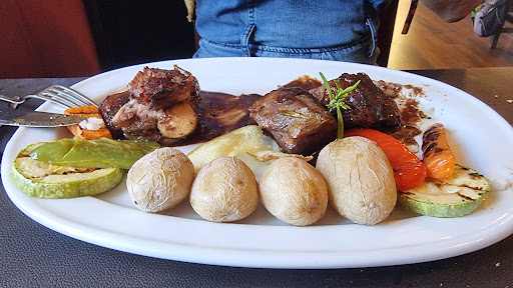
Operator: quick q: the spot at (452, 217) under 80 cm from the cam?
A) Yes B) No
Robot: A
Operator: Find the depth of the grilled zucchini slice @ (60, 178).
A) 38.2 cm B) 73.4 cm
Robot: A
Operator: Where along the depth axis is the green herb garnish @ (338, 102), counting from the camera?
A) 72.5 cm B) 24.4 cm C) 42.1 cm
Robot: C
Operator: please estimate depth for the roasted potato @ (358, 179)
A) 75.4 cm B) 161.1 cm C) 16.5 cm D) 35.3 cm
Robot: D
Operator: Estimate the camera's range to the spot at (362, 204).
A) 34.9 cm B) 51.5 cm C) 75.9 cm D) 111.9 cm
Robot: A
